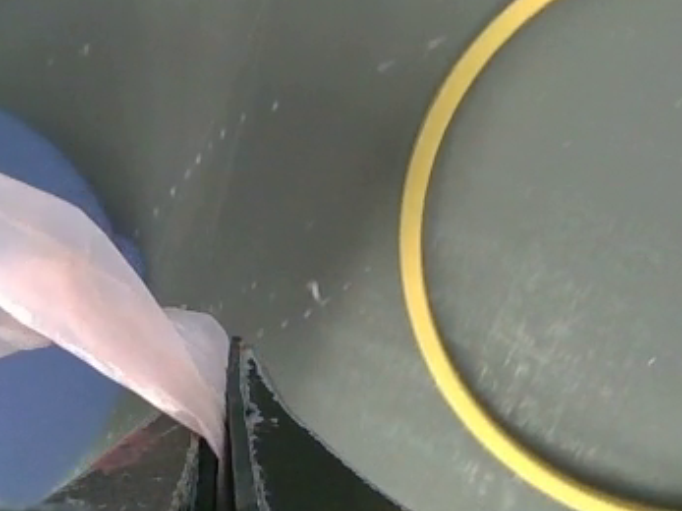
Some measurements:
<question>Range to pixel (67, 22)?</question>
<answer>36.0 centimetres</answer>
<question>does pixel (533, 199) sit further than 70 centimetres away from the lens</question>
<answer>no</answer>
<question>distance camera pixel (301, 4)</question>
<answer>34.4 centimetres</answer>
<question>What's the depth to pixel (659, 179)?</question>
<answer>33.3 centimetres</answer>
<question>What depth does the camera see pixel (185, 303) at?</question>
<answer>37.0 centimetres</answer>
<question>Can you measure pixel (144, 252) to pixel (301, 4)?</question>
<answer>13.8 centimetres</answer>
